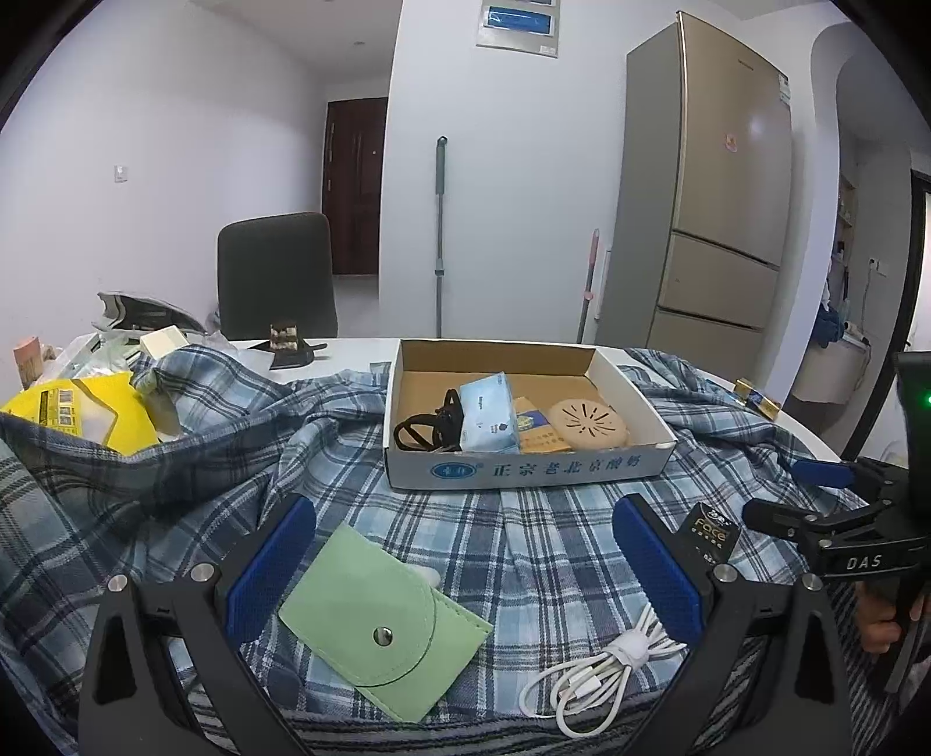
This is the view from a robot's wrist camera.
> Suppose a lens blur is added that grows stronger with distance from the camera. Which of the blue wipes packet at [489, 426] or the green felt pouch would be more blurred?
The blue wipes packet.
> Dragging both straight at the camera, does the blue wipes packet at [489, 426] reach it after the green felt pouch?
Yes.
